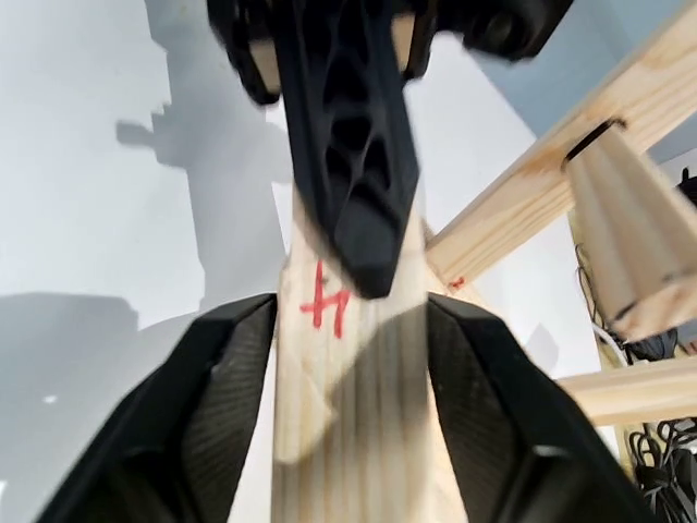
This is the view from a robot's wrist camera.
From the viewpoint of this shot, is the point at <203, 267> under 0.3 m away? yep
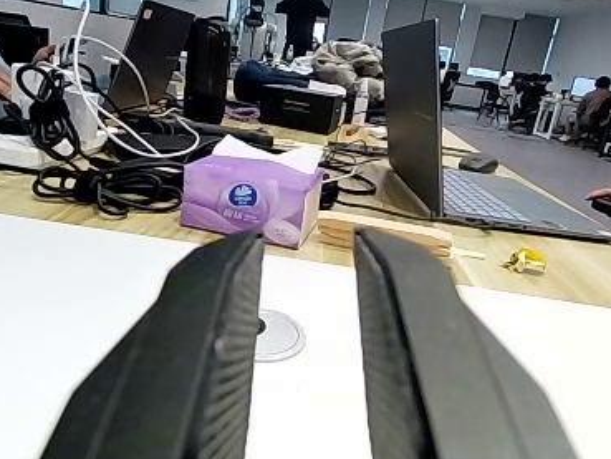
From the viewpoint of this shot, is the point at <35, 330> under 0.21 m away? nope
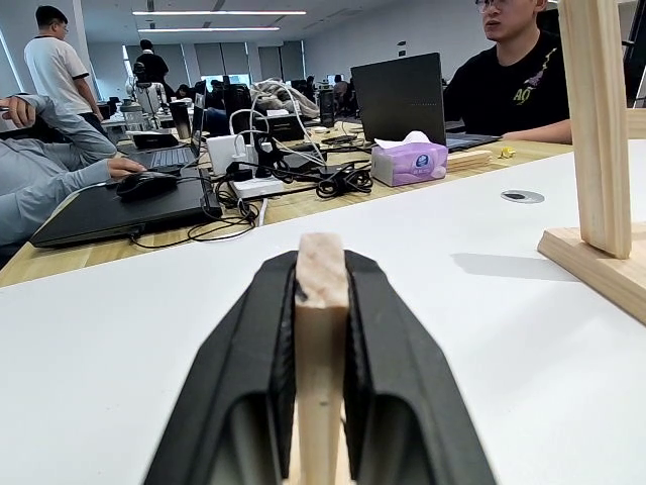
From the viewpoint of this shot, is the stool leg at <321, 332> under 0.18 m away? yep
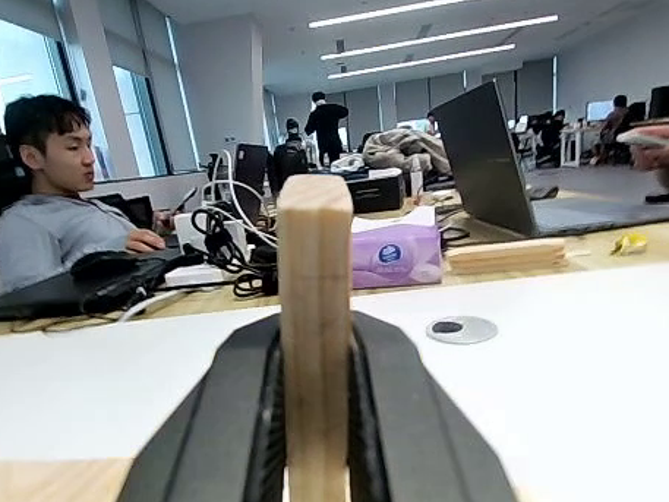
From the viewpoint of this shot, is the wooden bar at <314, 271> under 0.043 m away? nope
